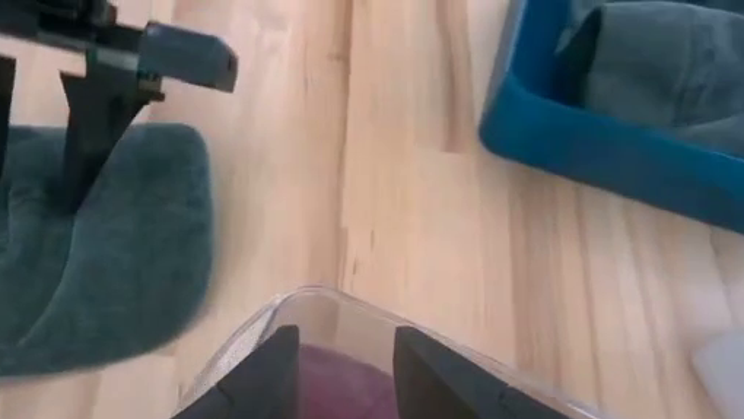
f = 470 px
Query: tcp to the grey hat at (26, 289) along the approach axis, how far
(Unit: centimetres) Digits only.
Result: 13.7
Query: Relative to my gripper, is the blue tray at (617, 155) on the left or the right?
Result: right
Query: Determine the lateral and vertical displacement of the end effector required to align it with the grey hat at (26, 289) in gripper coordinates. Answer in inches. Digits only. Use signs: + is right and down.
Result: (-6.4, 1.8)
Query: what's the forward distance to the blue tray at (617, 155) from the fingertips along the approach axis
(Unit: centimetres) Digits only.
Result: 19.9
